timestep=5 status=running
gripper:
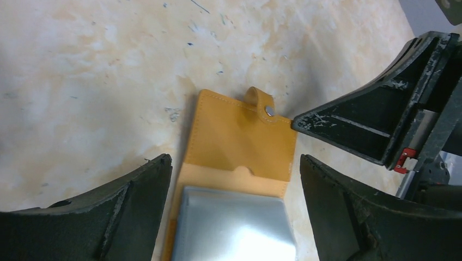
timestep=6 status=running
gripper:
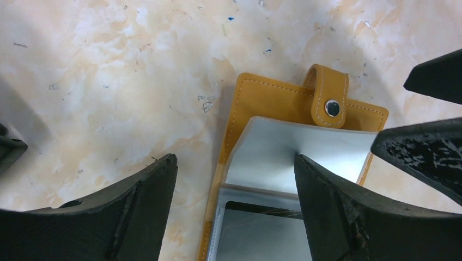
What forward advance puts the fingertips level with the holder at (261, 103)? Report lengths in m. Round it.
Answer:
The holder at (261, 103) is 0.02 meters ahead.
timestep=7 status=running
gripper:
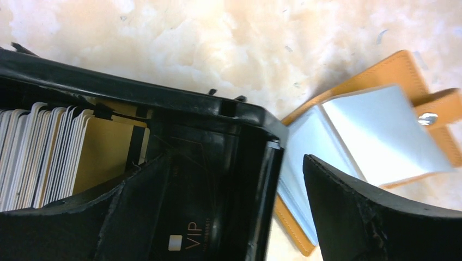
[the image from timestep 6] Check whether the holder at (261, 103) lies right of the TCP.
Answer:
yes
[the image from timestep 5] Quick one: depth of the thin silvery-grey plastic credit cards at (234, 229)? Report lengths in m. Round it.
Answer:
About 0.17 meters.
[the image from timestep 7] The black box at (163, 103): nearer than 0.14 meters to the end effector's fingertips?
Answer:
yes
